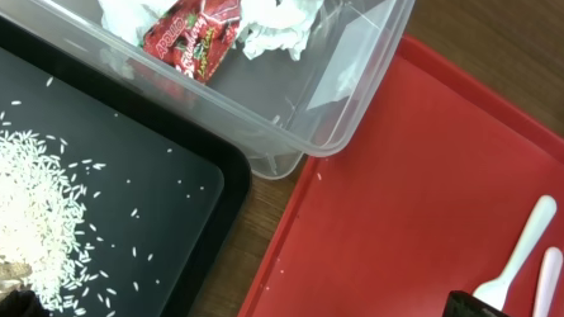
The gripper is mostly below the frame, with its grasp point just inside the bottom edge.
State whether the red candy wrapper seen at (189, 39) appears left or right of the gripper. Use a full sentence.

With the gripper as reference, the red candy wrapper seen at (189, 39) sits to the left.

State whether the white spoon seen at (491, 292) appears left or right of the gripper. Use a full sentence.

With the gripper as reference, the white spoon seen at (491, 292) sits to the right.

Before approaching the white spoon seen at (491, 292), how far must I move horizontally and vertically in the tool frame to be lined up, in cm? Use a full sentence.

To line the gripper up with the white spoon seen at (491, 292) in its own frame, it should move 21.8 centimetres right and 18.6 centimetres down.

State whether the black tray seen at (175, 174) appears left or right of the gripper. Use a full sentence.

With the gripper as reference, the black tray seen at (175, 174) sits to the left.

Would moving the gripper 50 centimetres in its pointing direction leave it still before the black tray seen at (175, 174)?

Nope.

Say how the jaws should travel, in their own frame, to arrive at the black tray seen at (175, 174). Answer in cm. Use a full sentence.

The TCP reaches the black tray seen at (175, 174) after a tool-frame translation of 5.2 centimetres left, 6.8 centimetres down and 20.4 centimetres forward.

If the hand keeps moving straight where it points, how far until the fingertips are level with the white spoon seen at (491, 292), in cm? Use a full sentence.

Along the gripper's pointing direction, the white spoon seen at (491, 292) lies ahead of the fingertips by 20.6 centimetres.

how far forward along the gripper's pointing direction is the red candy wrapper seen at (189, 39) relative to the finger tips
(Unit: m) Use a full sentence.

Only counting the approach direction, the red candy wrapper seen at (189, 39) is forward of the fingertip plane by 0.237 metres.

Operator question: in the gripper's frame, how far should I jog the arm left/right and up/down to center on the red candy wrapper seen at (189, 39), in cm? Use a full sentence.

The sideways and vertical offset from the gripper's axis to the red candy wrapper seen at (189, 39) is 4.1 centimetres left and 2.4 centimetres up.

